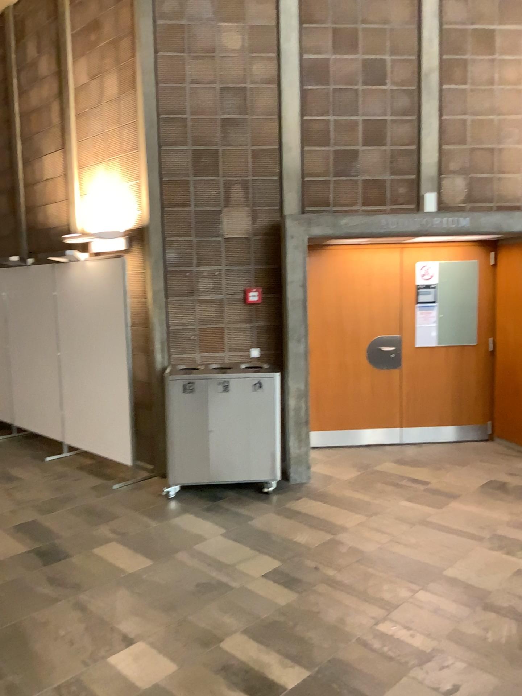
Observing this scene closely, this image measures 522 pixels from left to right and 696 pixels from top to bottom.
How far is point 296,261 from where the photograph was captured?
4.73 meters

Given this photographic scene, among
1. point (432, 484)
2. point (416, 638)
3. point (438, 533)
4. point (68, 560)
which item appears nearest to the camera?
point (416, 638)

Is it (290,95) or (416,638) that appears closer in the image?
(416,638)

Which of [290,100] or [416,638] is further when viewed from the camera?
[290,100]

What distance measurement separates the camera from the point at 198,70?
486cm

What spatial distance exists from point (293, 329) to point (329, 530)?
1.64m

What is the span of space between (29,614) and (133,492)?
5.68ft

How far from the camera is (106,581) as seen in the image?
129 inches

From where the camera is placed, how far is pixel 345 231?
15.9 ft

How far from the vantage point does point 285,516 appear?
4.14 metres

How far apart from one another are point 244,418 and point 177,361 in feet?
2.71

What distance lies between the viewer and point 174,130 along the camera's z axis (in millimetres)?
4895

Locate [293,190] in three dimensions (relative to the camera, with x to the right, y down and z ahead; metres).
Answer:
(0.28, -1.26, 4.86)

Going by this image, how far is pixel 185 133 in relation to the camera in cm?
489

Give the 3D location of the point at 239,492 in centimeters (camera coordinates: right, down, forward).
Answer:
(-17, 122, 466)

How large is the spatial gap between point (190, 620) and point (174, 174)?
3.50m

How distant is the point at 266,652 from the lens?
8.59ft

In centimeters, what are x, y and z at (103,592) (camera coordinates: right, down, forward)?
(-86, 139, 317)

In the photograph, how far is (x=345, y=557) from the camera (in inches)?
138

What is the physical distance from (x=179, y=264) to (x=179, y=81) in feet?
5.00

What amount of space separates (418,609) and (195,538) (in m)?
1.51

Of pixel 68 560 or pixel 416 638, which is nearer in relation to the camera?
pixel 416 638

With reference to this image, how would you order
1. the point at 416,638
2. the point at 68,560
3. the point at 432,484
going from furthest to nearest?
1. the point at 432,484
2. the point at 68,560
3. the point at 416,638
